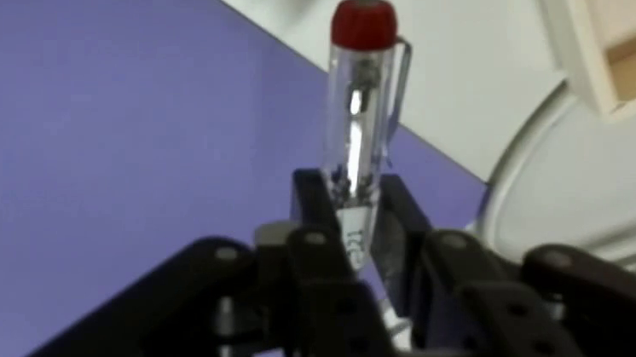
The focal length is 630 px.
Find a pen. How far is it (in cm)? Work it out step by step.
Pixel: (361, 118)
Edges: (326, 131), (391, 135)
Span in the image = sqrt((391 - 326)^2 + (135 - 131)^2) = 65 px
Physical span: about 1.6 cm
Depth = focal length * physical span / span in the image = 630 * 1.6 / 65 = 15.5 cm
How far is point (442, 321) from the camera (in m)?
0.115
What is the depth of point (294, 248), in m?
0.125
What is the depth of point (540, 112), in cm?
26.6
